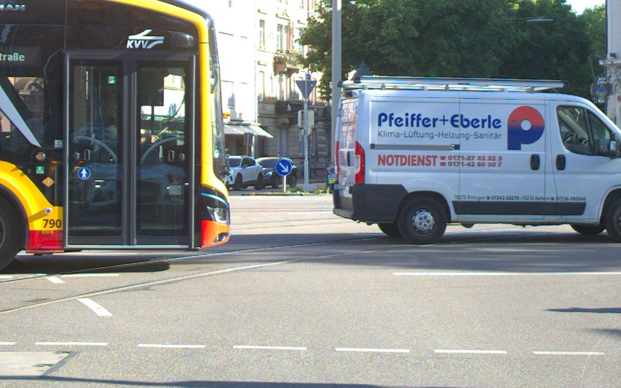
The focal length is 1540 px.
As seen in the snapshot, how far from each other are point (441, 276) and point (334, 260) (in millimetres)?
2243

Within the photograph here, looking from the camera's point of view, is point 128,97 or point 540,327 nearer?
point 540,327

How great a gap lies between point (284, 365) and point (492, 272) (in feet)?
24.9

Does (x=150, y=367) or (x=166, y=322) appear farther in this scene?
(x=166, y=322)

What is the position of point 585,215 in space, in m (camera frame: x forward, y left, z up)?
(22.11, -3.97, -0.30)

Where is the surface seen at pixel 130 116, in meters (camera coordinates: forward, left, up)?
(16.78, 1.96, 0.84)

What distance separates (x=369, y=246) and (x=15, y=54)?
20.9ft

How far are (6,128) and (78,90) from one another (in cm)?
234

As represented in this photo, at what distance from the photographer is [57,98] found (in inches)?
717

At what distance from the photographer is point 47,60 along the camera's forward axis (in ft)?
54.4

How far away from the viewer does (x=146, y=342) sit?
36.6 ft

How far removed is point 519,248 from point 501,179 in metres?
1.18

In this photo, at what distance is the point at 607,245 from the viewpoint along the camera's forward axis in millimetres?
21526

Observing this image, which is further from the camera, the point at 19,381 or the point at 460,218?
the point at 460,218

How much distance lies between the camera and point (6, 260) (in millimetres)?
18406

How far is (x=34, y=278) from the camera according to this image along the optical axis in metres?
16.4

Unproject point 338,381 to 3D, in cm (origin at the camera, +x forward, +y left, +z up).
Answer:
(957, -17, -116)

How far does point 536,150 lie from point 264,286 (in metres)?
7.39

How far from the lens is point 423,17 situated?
66.3m

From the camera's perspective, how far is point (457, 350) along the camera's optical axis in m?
11.0

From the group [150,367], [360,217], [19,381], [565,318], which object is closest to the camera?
[19,381]

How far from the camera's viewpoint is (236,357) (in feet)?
34.3

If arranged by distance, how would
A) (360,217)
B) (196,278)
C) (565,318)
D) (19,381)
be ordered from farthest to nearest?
(360,217) → (196,278) → (565,318) → (19,381)
